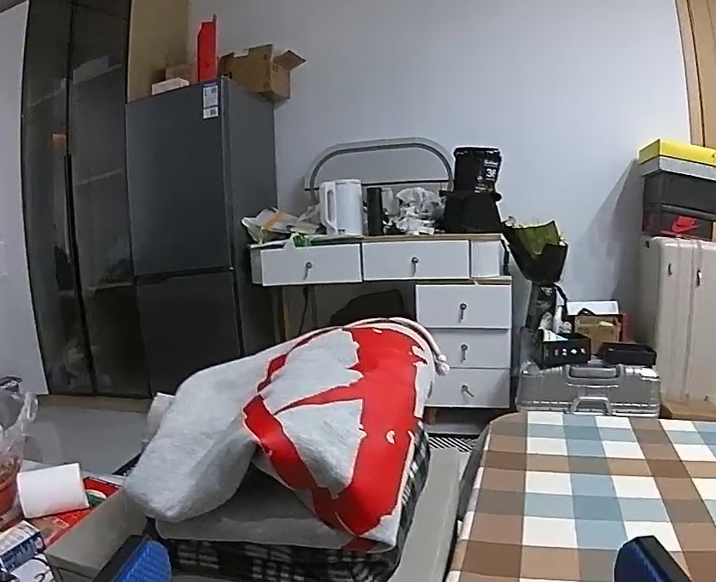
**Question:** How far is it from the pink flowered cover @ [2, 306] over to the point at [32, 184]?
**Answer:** I can't answer that: there isn't a pink flowered cover in the photo.

